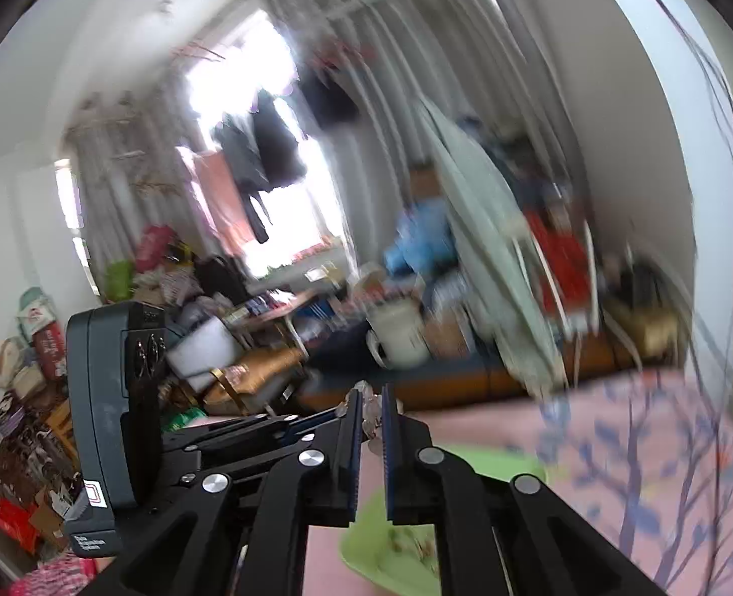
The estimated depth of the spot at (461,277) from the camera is 45.8 cm.
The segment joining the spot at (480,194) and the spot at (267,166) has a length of 143.5 cm.
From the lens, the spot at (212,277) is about 227.1 cm away.
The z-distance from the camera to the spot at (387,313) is 54.2 cm.
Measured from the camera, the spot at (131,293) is 193.2 cm away.
